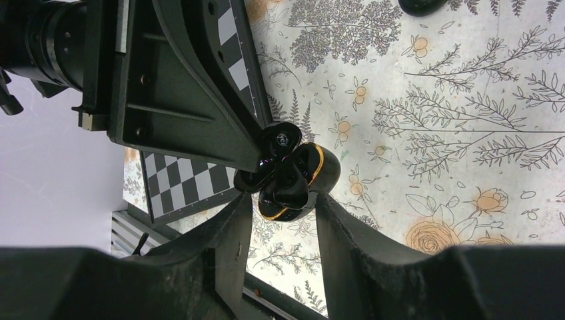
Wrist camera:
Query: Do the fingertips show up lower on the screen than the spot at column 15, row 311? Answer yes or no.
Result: no
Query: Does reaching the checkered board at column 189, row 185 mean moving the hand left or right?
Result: left
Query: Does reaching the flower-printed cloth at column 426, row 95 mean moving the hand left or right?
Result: right
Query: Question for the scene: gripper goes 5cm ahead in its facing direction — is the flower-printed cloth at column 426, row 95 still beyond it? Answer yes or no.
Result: yes
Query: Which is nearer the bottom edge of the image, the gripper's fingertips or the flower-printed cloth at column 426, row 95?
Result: the gripper's fingertips
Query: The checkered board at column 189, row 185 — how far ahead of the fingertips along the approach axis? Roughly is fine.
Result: 6in
